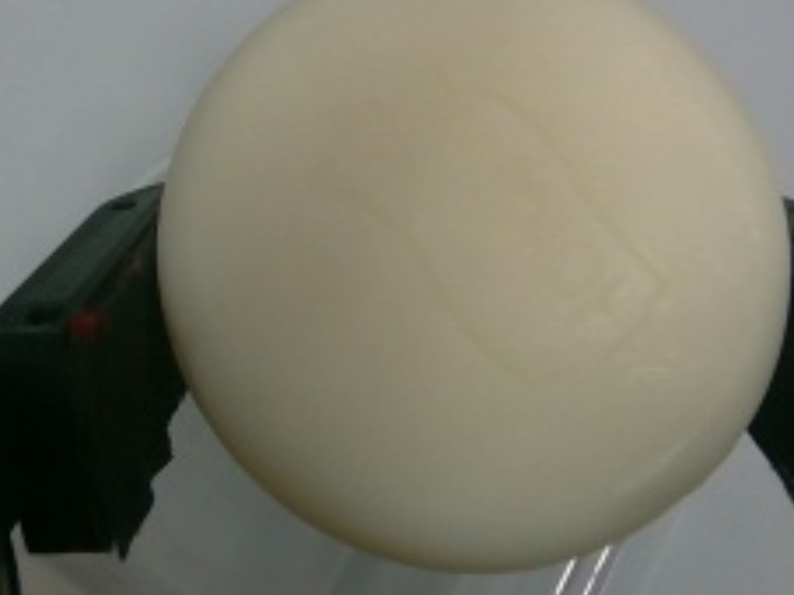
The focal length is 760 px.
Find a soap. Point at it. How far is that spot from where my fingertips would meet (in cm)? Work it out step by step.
Where the fingertips would meet: at (446, 260), depth ≈ 11.4 cm
Soap: at (477, 236), depth ≈ 6.7 cm
Ahead = object depth - fingertip depth = 6.7 - 11.4 = -4.7 cm
Right of the fingertips ≈ -0.1 cm
Down from the fingertips ≈ -0.5 cm
Distance = √(ahead² + right² + down²) = √((-4.7)² + (-0.1)² + (-0.5)²) = 4.7 cm
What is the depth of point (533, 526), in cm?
6.3
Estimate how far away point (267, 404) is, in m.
0.07
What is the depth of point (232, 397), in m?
0.07
